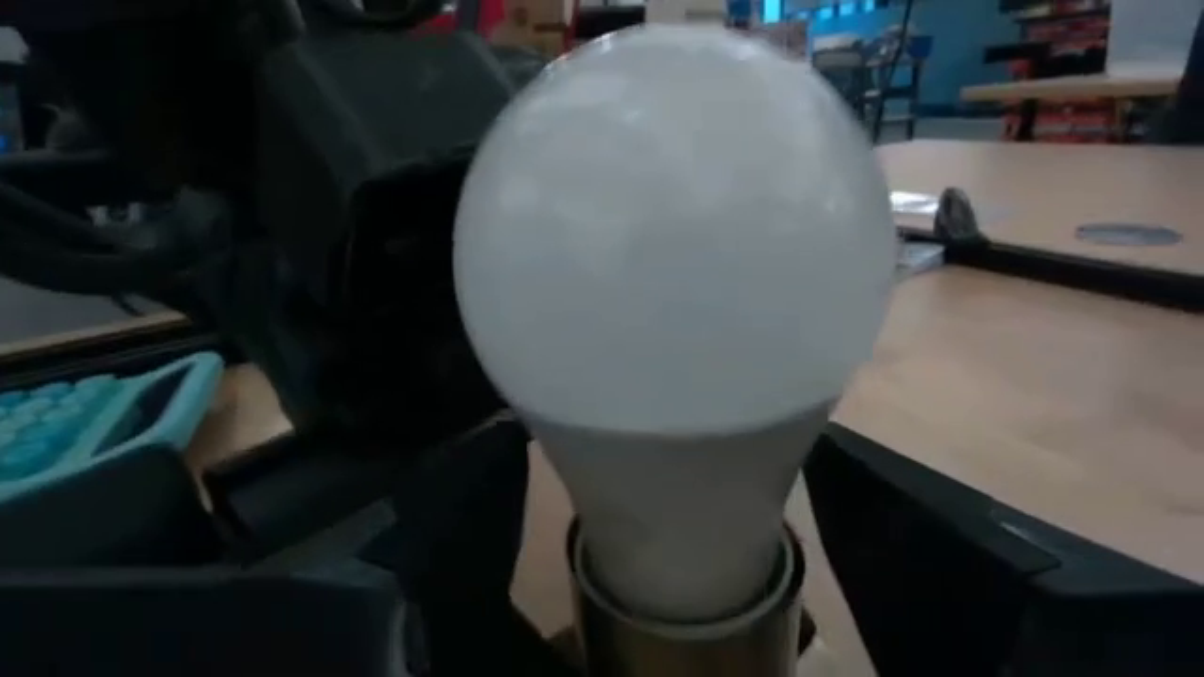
Prompt: How wide is the bulb seen at (674, 232) where the fingers would close on it?
Response: 5 centimetres

Prompt: Distance of the bulb seen at (674, 232) from the lens?
Response: 6 centimetres

